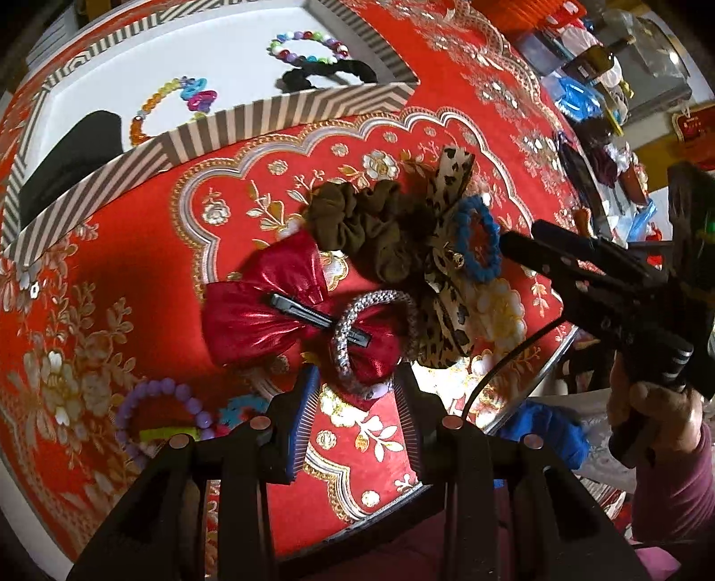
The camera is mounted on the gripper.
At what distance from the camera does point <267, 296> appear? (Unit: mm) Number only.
128
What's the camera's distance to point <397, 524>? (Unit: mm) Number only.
147
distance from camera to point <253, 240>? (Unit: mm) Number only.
146
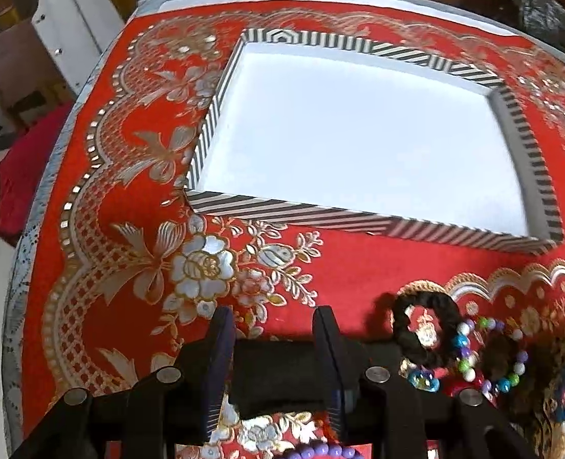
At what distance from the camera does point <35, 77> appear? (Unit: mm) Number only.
642
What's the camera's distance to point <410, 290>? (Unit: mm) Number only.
222
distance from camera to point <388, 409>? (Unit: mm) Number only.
63
